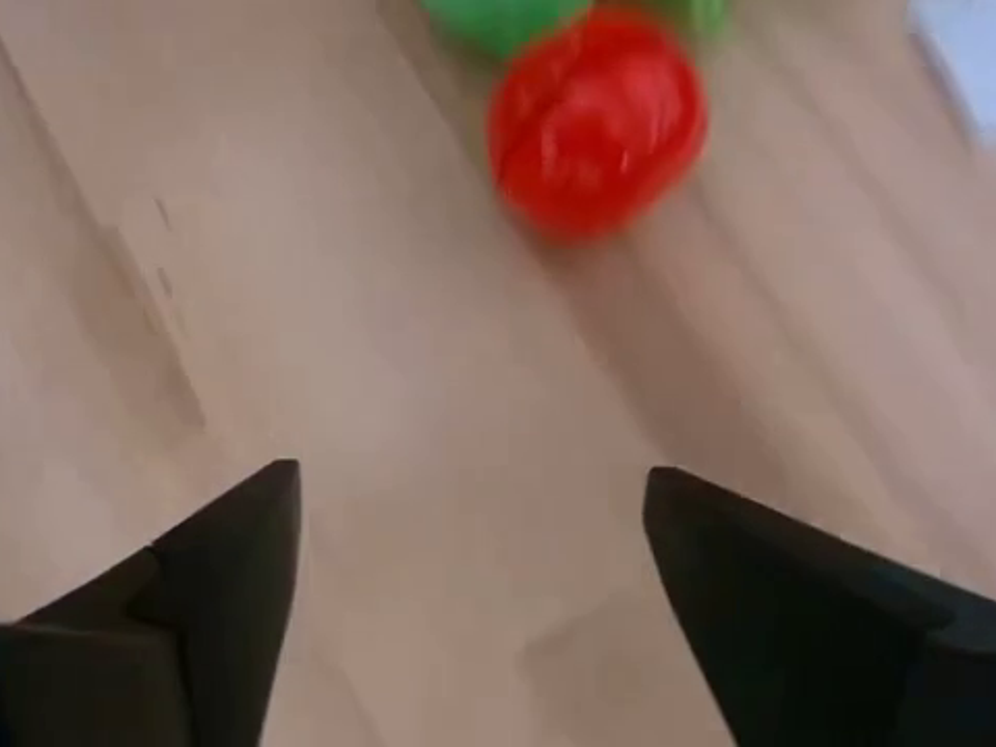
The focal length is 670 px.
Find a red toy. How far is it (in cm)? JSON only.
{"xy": [594, 121], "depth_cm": 15.5}
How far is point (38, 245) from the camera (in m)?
0.23
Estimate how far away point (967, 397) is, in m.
0.18
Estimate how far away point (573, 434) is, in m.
0.20
